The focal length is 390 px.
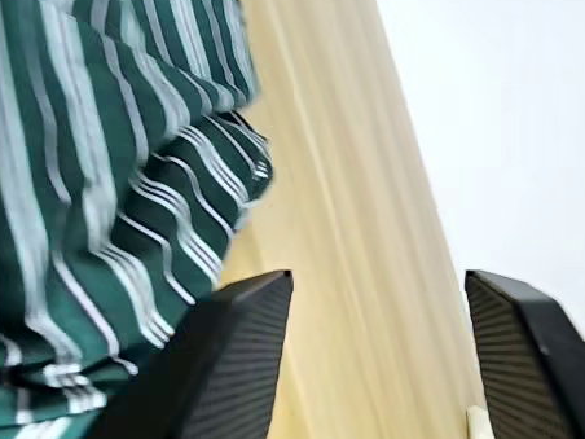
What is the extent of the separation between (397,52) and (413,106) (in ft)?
0.347

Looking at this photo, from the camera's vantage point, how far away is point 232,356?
0.067 metres

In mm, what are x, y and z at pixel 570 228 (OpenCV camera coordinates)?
(465, 14, 612)

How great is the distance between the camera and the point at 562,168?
62.2 centimetres

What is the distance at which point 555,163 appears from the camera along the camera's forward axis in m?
0.628

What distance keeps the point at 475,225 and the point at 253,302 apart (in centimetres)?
69.8

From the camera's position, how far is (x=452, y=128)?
71.0cm

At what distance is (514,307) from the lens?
65 millimetres

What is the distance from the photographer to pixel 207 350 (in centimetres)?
6.4

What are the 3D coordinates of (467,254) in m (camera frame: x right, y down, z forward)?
(0.323, 0.064, 0.689)

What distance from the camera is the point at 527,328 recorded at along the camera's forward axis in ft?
0.201

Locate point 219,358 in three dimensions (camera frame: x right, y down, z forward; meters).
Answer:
(-0.012, 0.022, 0.063)

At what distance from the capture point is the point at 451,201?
70.8 centimetres

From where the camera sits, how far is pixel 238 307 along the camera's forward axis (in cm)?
7.3

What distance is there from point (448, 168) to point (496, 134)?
9.9cm
